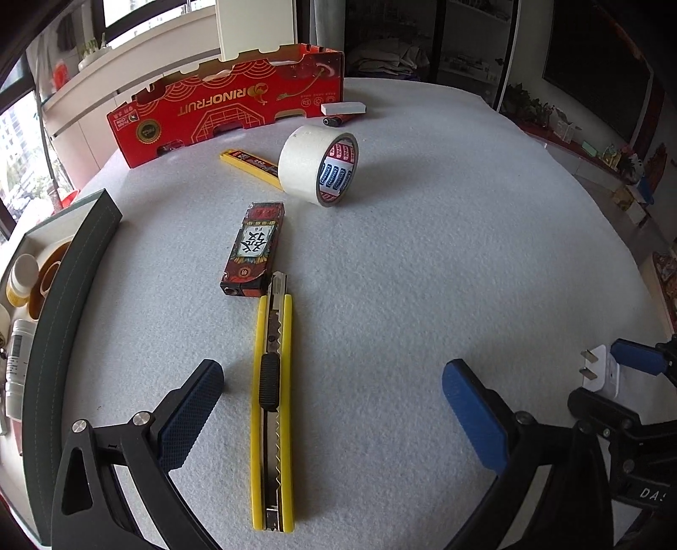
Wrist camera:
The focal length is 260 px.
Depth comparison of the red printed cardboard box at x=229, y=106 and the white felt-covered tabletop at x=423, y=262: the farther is the red printed cardboard box.
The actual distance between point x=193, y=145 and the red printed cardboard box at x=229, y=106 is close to 65 millimeters.
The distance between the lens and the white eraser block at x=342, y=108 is 247 millimeters.
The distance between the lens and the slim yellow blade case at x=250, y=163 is 193 millimeters.
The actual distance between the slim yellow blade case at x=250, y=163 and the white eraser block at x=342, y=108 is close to 141 millimeters.
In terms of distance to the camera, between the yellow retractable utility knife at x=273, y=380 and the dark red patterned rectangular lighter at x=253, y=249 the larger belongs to the dark red patterned rectangular lighter.
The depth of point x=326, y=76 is 225 millimeters.
